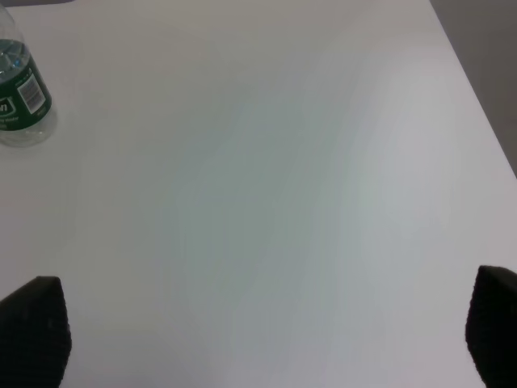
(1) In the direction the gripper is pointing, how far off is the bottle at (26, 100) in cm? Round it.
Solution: 29 cm
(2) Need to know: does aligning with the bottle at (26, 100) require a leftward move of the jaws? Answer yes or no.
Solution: yes
